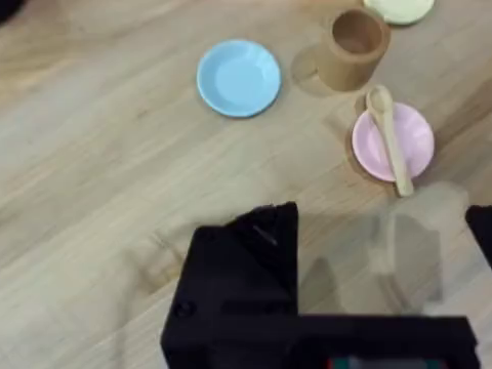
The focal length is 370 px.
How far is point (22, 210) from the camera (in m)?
0.33
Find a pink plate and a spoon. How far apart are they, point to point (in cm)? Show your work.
Pink plate: at (416, 142), depth ≈ 36.0 cm
Spoon: at (391, 138), depth ≈ 35.1 cm
Offset across the image ≈ 2.7 cm
Depth offset = 36.0 − 35.1 = 0.9 cm
Distance = √(offset across the image² + depth offset²) = √(2.7² + 0.9²) = 2.8 cm
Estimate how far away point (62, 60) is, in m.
0.36
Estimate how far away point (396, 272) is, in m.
0.34
